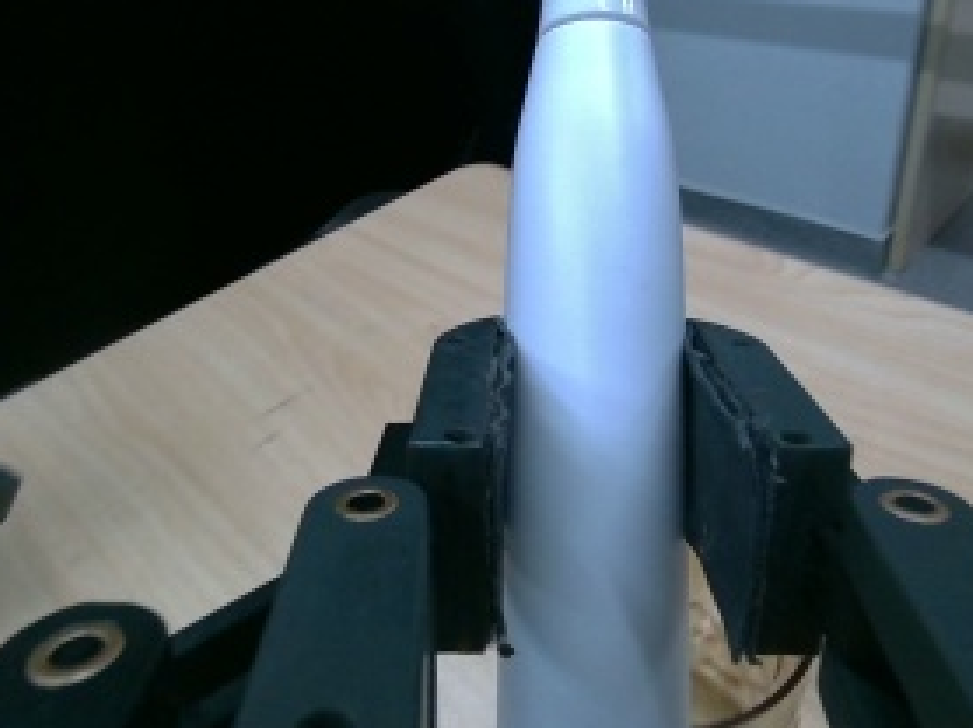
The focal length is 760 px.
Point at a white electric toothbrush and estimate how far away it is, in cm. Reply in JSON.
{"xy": [593, 351], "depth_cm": 9.4}
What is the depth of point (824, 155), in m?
1.39
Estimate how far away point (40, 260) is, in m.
0.97
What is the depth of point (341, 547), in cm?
6.5
